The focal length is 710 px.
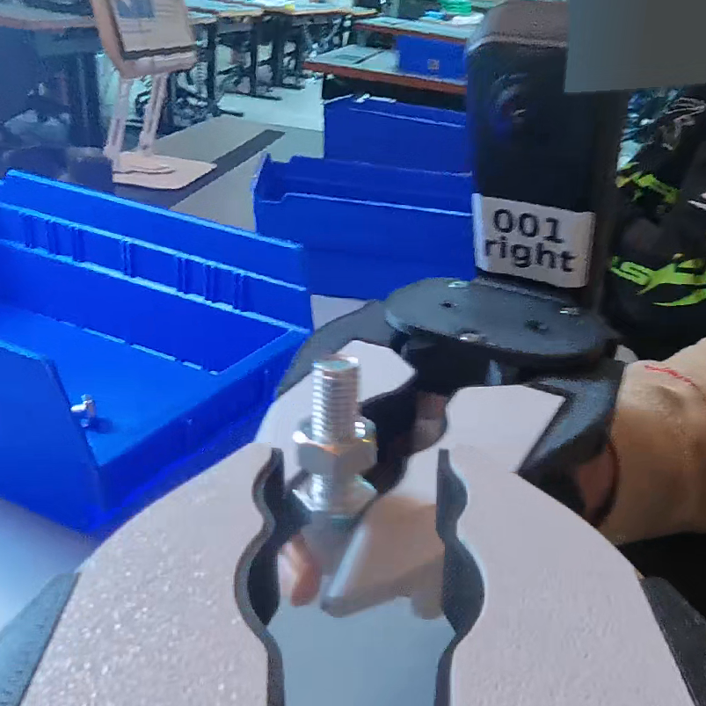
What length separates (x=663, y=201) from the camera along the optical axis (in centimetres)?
102.0

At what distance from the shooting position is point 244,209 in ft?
3.48

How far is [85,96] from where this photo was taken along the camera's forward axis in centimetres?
401.4

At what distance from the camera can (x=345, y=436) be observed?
149 millimetres

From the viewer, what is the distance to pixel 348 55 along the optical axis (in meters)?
3.21

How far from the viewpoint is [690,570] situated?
33.7 cm

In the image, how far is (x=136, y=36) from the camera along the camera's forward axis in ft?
3.53

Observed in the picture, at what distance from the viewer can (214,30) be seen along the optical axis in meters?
5.45
